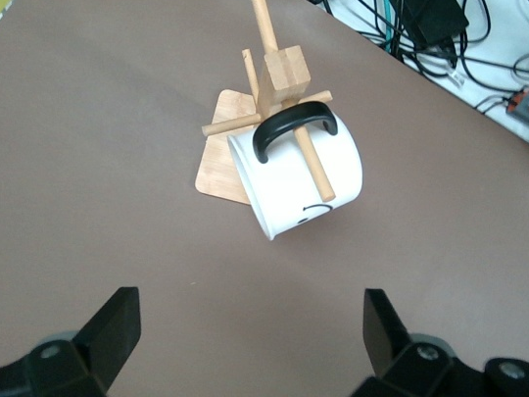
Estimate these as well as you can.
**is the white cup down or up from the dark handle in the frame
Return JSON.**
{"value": "down"}

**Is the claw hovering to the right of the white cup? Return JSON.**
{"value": false}

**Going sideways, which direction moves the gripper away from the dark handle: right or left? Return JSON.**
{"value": "left"}

